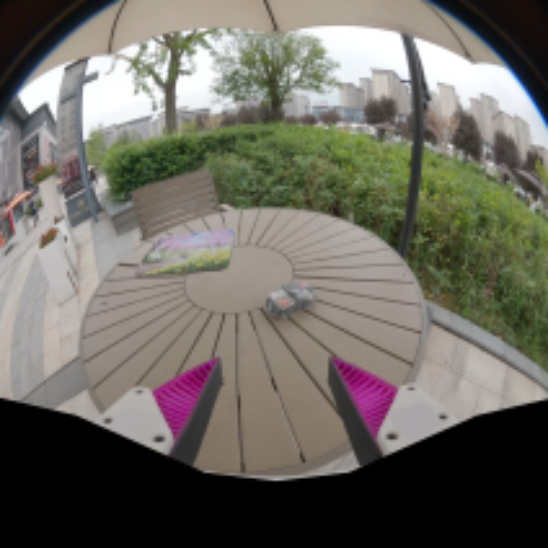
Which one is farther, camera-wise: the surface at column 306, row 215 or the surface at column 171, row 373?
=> The surface at column 306, row 215.
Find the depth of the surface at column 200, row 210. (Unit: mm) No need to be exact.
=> Roughly 1244 mm.
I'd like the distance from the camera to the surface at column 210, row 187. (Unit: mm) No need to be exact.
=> Roughly 1262 mm.
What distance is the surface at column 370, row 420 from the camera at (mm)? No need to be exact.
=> Roughly 79 mm.
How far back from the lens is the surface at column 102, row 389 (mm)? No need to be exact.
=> Roughly 263 mm.
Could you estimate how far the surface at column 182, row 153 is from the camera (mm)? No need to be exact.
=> Roughly 3189 mm.
